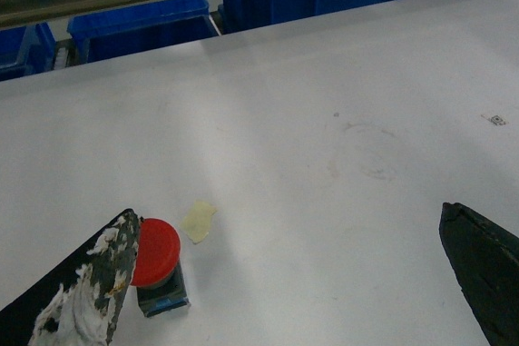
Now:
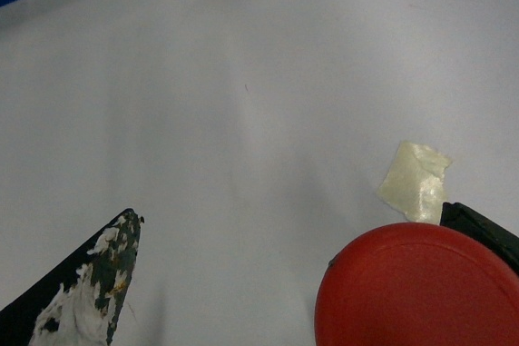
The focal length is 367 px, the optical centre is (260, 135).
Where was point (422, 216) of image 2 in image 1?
[197, 236]
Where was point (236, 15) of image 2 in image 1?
[121, 122]
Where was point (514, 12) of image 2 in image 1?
[263, 138]
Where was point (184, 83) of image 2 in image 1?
[83, 160]
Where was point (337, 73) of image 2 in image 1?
[172, 162]
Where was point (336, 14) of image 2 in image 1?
[178, 129]
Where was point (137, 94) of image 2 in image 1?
[51, 165]
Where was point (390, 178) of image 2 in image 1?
[186, 218]
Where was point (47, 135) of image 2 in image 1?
out of view
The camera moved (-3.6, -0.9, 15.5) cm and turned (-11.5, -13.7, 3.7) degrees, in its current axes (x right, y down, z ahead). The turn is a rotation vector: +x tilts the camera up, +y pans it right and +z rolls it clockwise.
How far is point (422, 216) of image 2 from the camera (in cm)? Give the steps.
Same point in image 1: (197, 236)
Lens distortion: small
Corrected for the turn = (197, 236) rotated by (11.5, 13.7, -3.7) degrees = (290, 160)
Shift in x = 290 − 422 = -132 px
Pixels from centre = 290 − 260 = 30 px
Depth = (focal length × move right − pixels from centre × move ahead) ÷ shift = (367 × (-3.6) − 30 × 15.5) ÷ (-132) = (-1321.2 − 465) ÷ (-132) = -1786.2 ÷ (-132) = 13.5 cm
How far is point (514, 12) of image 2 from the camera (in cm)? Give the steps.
Same point in image 1: (263, 138)
Lens distortion: small
Corrected for the turn = (263, 138) rotated by (11.5, 13.7, -3.7) degrees = (352, 59)
Shift in x = 352 − 514 = -162 px
Pixels from centre = 352 − 260 = 92 px
Depth = (focal length × move right − pixels from centre × move ahead) ÷ shift = (367 × (-3.6) − 92 × 15.5) ÷ (-162) = (-1321.2 − 1426) ÷ (-162) = -2747.2 ÷ (-162) = 17.0 cm
